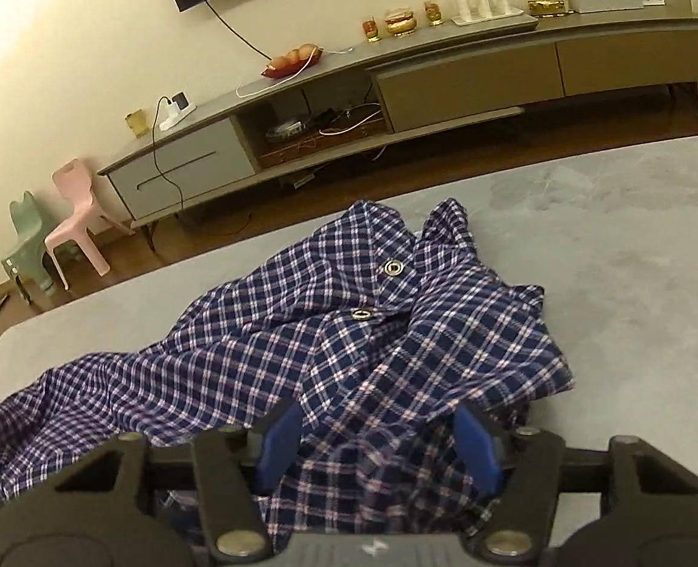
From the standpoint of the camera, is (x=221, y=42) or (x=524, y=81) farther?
(x=221, y=42)

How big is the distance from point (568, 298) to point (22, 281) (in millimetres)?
3029

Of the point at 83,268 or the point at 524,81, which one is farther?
the point at 83,268

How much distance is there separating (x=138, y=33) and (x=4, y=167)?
1.177 meters

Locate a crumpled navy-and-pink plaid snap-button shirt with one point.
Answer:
[324,354]

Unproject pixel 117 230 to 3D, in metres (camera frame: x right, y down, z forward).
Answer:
(-1.200, -0.287, 2.115)

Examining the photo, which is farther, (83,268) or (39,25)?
(83,268)

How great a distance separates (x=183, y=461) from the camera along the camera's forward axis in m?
0.083

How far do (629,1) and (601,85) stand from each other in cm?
41.1

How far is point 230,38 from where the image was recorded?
1.548 m

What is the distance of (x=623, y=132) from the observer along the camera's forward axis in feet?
4.175

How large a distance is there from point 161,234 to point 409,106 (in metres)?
1.276

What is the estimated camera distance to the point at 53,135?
182.5 centimetres

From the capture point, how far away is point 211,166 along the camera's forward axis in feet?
5.137

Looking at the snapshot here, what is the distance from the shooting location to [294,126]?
1.576 m

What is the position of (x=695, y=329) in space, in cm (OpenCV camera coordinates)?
(21.0, 2.5, 21.6)

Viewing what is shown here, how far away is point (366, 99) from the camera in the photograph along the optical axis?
1.563 meters

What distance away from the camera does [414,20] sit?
1.421 meters
